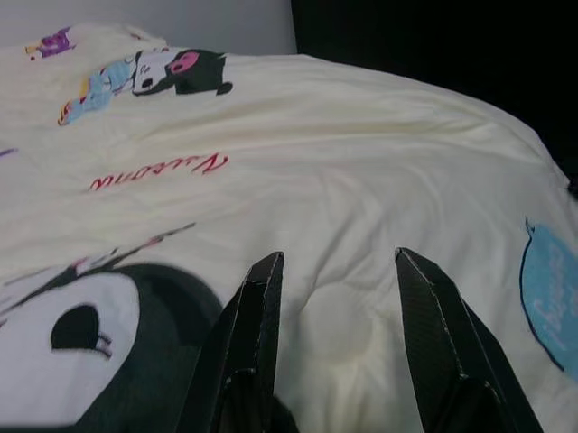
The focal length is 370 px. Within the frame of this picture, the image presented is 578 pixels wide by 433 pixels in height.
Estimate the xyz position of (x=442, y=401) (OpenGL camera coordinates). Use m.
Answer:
(0.030, -0.037, -0.074)

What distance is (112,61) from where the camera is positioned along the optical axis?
52.1 cm

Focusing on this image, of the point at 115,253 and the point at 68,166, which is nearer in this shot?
the point at 115,253

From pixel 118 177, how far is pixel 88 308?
0.186 metres

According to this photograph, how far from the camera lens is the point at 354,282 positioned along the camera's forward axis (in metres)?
0.171

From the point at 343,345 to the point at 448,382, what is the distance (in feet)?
0.288

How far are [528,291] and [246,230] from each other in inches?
5.63

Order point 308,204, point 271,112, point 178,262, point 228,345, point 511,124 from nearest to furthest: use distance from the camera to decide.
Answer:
point 228,345 < point 178,262 < point 308,204 < point 511,124 < point 271,112

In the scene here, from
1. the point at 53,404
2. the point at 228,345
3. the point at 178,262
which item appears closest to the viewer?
the point at 228,345

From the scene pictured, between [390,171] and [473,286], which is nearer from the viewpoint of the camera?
[473,286]

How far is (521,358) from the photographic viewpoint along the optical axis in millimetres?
164

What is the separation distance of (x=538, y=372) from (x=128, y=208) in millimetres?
260

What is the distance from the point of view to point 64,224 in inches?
10.51

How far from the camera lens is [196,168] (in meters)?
0.276

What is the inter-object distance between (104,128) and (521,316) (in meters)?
0.412

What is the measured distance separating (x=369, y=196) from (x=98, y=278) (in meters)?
0.136

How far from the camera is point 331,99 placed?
0.917ft

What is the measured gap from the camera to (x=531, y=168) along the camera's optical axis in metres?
0.233

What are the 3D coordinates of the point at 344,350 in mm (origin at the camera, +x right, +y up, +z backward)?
(22, -56, -156)

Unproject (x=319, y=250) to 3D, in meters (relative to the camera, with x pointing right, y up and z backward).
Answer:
(0.012, -0.015, -0.176)

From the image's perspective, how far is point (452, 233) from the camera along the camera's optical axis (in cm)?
19.0

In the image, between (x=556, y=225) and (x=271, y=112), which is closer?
(x=556, y=225)

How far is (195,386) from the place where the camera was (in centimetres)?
6.6
